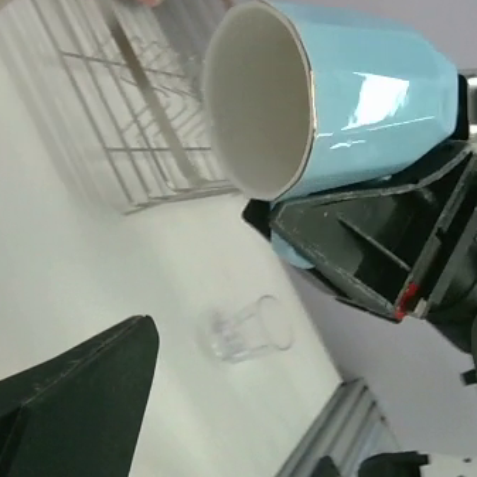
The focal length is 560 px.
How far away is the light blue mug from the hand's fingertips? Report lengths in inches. 4.2 inches
